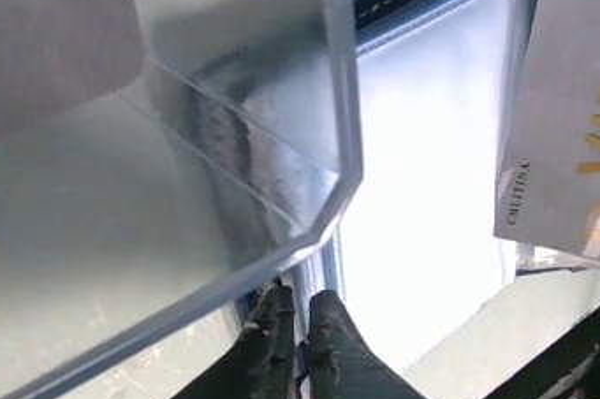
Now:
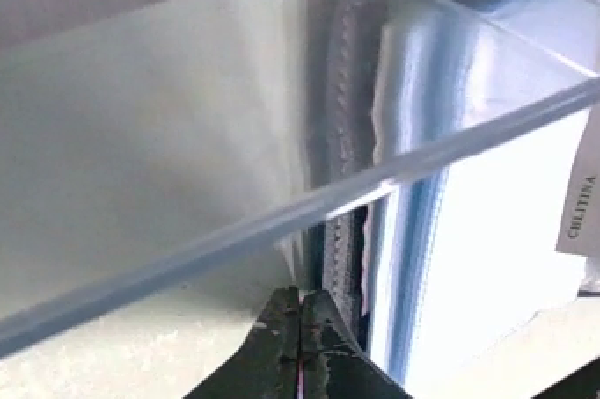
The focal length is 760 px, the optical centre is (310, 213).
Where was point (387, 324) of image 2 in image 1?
hidden
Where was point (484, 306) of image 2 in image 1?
hidden
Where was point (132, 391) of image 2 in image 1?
out of view
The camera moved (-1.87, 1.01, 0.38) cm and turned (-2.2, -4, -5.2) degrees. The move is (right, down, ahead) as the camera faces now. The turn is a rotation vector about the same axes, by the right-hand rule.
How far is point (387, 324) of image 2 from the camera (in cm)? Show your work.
Same point in image 1: hidden, so can't triangulate
Estimated depth ≈ 16.1 cm
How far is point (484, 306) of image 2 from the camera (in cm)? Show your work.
Same point in image 1: hidden, so can't triangulate
Estimated depth ≈ 18.5 cm
